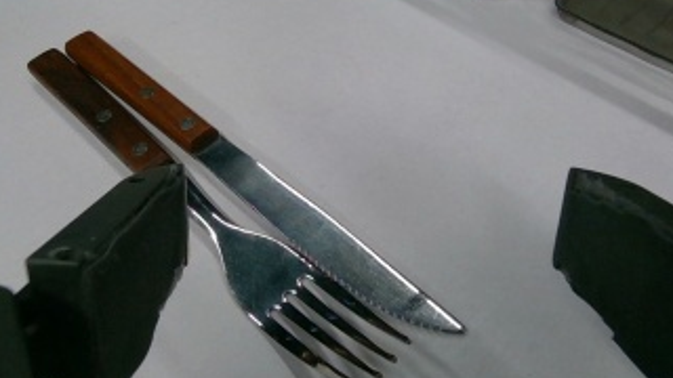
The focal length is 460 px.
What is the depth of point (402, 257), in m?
0.14
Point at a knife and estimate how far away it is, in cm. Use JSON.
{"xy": [327, 242], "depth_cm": 14.5}
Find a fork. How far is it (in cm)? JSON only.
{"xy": [274, 280], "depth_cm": 13.9}
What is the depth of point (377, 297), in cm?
13.2
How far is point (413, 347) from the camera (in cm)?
12.4
